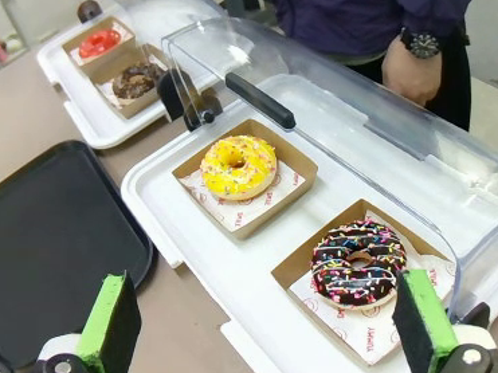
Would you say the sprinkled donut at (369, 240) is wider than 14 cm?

nope

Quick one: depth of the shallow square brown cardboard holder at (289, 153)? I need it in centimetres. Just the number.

60.4

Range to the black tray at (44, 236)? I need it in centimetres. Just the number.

60.6

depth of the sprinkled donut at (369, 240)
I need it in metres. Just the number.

0.467

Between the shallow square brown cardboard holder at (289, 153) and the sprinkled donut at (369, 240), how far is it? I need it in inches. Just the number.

7.0

